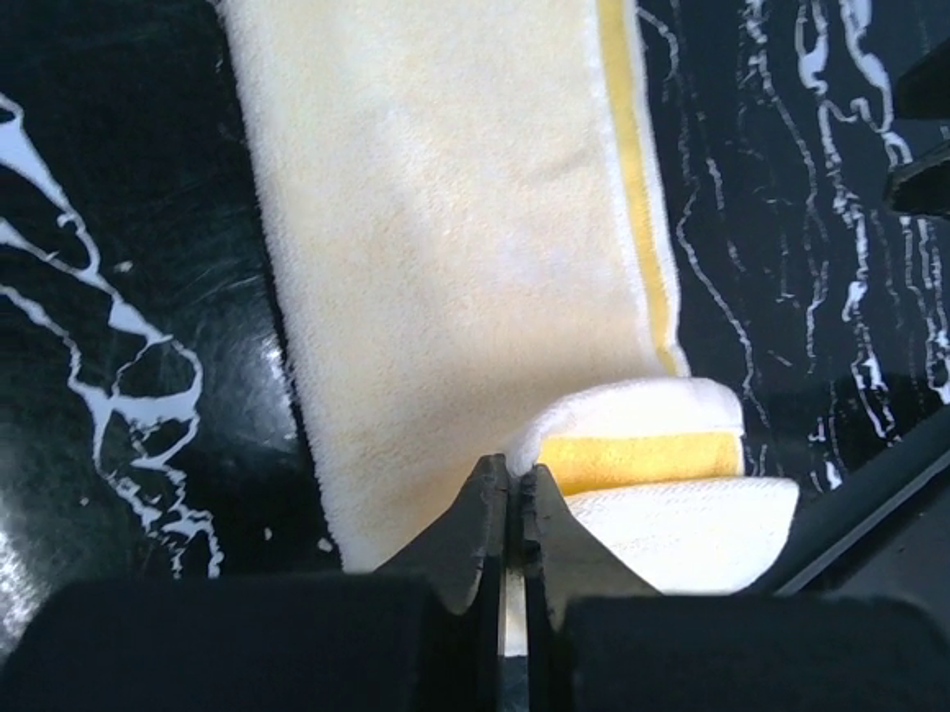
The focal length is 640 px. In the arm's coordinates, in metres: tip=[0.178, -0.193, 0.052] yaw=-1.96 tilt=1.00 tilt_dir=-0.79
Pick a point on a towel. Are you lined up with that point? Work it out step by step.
Towel: at (452, 154)
Going straight down, the gripper lands at: (518, 481)
Offset right in the image ~ -0.002 m
Offset up in the image ~ 0.089 m
Image right, in the arm's axes = (cos(yaw), sin(yaw)) = (cos(-1.96), sin(-1.96)) = (-0.379, -0.925)
Image up, in the arm's axes = (-sin(yaw), cos(yaw)) = (0.925, -0.379)
Move = offset right * image right + offset up * image up = -0.002 * (-0.379, -0.925) + 0.089 * (0.925, -0.379) = (0.083, -0.032) m
Goal = tip + move = (0.178, -0.193) + (0.083, -0.032) = (0.261, -0.225) m
Distance to move = sqrt(0.083**2 + (-0.032)**2) = 0.089 m
Lined up (within 0.02 m)? 0.089 >= 0.02, so no
